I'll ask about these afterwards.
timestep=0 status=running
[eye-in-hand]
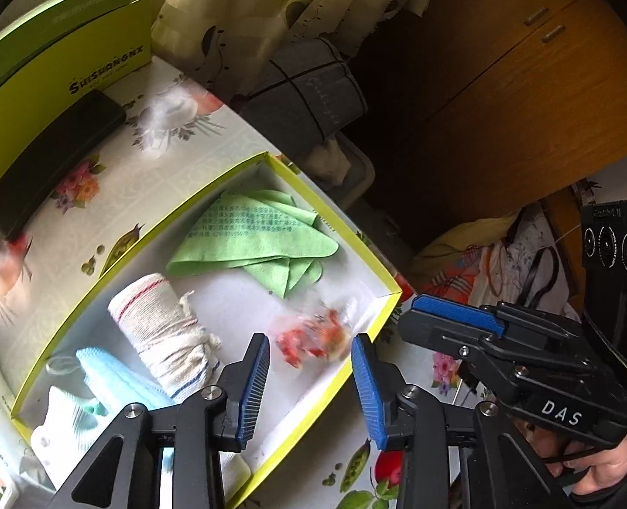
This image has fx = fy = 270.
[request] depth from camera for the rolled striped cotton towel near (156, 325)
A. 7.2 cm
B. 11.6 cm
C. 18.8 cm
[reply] B.
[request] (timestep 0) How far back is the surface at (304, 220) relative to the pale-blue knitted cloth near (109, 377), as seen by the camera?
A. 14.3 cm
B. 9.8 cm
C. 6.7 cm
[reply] B.
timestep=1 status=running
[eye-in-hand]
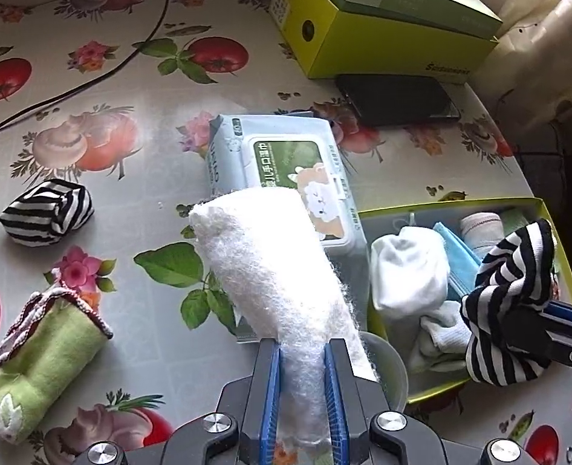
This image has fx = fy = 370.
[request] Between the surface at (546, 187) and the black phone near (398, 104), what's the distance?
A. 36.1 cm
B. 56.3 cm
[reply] B.
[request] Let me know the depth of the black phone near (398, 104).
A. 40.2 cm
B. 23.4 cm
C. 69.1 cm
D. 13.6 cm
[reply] A.
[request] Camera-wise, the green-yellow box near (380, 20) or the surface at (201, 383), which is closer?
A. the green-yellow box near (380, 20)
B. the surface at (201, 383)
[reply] B.
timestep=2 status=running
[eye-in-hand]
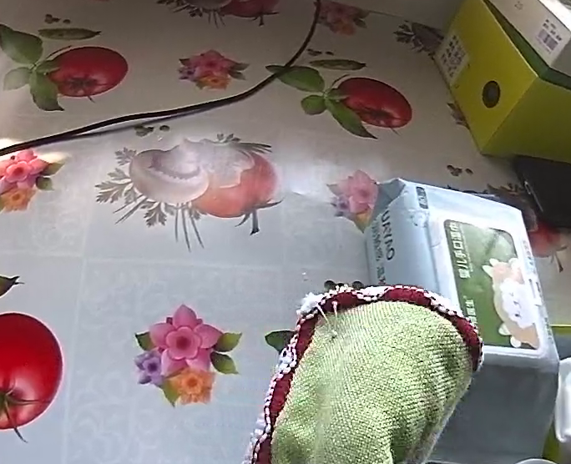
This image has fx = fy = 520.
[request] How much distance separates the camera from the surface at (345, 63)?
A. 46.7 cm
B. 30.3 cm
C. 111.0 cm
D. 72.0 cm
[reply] A.
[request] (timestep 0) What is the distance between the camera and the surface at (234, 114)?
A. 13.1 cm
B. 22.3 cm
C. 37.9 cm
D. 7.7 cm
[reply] B.
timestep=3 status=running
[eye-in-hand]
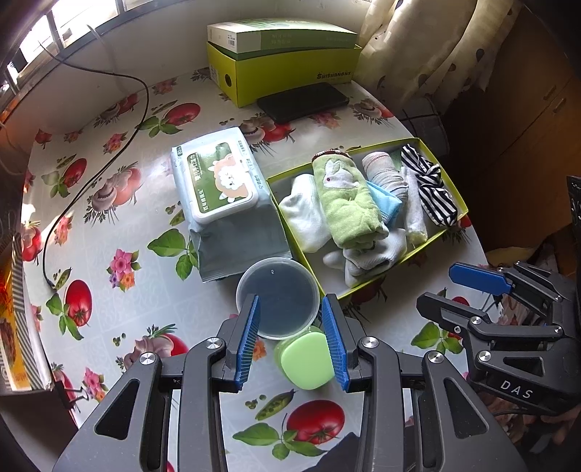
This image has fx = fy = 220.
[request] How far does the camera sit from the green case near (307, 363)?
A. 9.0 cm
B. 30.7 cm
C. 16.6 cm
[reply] C.
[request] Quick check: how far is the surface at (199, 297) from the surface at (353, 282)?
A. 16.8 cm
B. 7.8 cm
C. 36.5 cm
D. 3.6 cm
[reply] A.
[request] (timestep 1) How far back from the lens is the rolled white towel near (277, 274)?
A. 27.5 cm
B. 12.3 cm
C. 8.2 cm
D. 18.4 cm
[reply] B.
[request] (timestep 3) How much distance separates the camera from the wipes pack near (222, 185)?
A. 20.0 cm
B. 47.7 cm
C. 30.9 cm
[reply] A.
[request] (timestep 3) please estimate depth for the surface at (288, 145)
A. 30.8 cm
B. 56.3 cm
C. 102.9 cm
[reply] A.
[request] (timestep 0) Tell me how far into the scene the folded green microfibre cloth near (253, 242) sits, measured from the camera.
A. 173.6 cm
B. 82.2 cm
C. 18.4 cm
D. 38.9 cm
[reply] C.
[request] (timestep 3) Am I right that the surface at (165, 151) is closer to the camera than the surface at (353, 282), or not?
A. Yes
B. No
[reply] B.
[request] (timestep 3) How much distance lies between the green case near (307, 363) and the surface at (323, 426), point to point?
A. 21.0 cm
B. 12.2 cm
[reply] B.
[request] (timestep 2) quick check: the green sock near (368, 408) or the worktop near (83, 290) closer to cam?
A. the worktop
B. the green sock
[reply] B.
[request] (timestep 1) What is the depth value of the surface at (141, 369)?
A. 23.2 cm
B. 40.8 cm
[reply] A.
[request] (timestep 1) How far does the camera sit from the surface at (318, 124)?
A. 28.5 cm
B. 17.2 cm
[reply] A.
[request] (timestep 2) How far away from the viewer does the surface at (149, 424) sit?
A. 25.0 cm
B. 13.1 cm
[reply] A.
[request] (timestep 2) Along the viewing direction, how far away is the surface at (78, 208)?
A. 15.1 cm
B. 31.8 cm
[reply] B.
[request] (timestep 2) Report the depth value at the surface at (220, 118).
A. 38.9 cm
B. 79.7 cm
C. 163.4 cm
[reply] A.
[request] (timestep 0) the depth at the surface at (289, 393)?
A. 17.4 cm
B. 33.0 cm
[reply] A.
